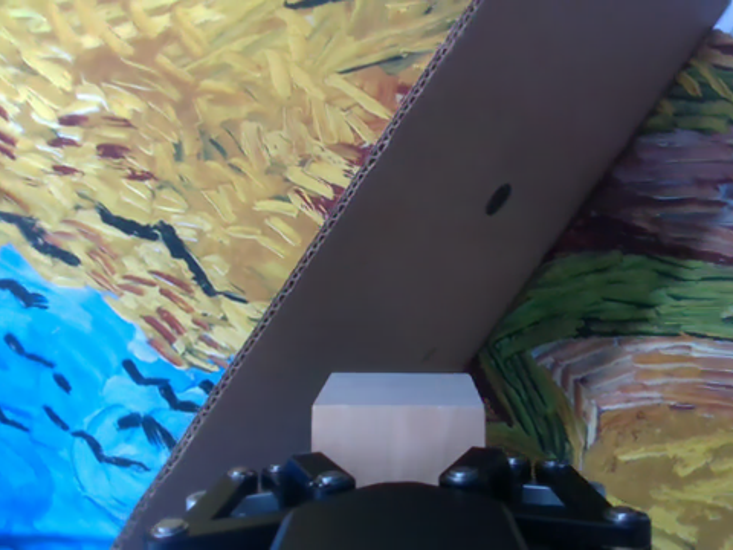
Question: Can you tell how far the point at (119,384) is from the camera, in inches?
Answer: 22.8 in

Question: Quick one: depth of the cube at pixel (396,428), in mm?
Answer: 171 mm

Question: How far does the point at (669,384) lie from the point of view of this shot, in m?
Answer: 0.525 m

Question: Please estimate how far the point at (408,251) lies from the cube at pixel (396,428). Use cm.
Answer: 18.8 cm

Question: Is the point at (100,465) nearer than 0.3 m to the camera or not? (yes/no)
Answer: no

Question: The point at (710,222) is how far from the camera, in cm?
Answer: 50.9 cm

